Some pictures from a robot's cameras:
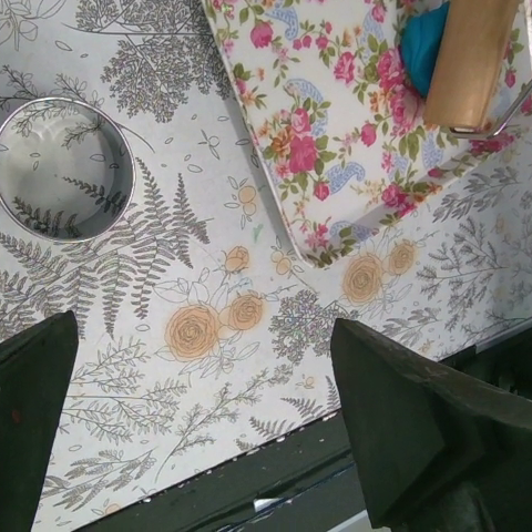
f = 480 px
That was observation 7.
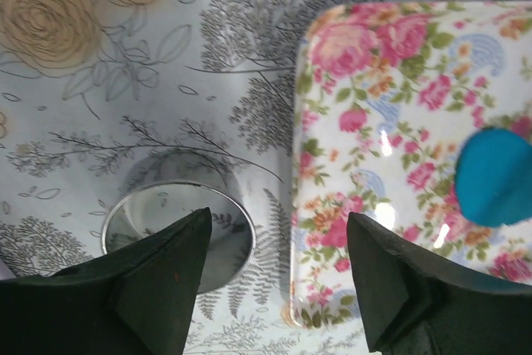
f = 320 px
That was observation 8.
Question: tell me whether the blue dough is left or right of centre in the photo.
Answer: right

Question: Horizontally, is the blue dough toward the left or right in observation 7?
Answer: right

